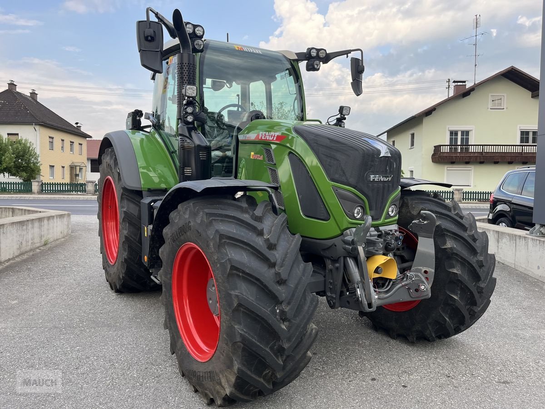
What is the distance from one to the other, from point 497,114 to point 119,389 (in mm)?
34038

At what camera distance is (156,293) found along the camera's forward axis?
16.5 ft

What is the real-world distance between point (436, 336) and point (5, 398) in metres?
3.20

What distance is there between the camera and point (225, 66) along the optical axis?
403 cm

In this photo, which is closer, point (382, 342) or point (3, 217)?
point (382, 342)

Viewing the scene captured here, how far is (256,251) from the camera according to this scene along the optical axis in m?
2.45

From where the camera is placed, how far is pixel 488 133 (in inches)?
1232

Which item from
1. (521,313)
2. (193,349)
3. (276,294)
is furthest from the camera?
(521,313)

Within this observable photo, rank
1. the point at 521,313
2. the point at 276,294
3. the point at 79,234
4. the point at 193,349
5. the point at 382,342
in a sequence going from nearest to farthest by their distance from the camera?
1. the point at 276,294
2. the point at 193,349
3. the point at 382,342
4. the point at 521,313
5. the point at 79,234

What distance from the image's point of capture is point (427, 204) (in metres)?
3.55

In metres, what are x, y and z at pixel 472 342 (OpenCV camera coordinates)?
(1.75, 1.21, 3.71)

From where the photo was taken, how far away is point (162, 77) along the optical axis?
4676 millimetres

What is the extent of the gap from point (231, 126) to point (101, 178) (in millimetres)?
2315

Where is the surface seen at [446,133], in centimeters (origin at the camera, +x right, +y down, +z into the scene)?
(1274, -521, 3109)

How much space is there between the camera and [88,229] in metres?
10.3

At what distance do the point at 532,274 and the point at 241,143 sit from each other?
5010mm

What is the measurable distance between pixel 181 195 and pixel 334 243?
1259 mm

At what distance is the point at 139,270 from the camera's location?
180 inches

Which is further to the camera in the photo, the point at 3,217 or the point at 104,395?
the point at 3,217

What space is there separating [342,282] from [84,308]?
2.95 meters

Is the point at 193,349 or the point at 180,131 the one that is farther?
the point at 180,131

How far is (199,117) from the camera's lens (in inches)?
150

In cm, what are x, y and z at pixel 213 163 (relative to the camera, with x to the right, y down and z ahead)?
(-54, -38, 387)
